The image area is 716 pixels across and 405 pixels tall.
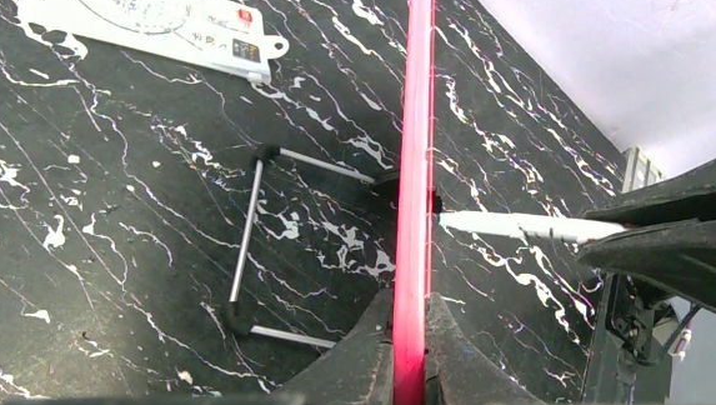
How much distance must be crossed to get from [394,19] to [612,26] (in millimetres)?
341

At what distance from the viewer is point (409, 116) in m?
0.130

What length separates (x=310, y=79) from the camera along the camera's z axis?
0.510 m

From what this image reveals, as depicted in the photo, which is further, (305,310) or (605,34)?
(605,34)

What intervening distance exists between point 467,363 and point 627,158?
83.7 cm

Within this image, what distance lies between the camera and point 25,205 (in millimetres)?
334

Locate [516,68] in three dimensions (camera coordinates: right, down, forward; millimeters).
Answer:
(222, -187, 743)

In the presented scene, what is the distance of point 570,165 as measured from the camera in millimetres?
699

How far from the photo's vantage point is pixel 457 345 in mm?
98

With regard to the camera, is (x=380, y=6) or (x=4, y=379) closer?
(x=4, y=379)

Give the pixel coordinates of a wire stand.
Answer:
(248,231)

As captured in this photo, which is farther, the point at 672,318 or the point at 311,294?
the point at 672,318

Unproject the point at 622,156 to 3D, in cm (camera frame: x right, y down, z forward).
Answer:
(41.4, -7.2, 80.8)

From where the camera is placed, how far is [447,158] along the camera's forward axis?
0.563 m

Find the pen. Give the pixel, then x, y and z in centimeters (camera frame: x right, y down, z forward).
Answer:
(521,228), at (6.6, 1.0, 21.2)

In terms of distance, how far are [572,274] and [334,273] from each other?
12.11 inches

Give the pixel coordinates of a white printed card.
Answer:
(146, 9)

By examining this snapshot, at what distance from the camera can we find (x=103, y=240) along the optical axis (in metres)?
0.345

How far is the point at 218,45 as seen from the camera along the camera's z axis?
1.543 feet

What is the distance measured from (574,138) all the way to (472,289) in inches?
14.45
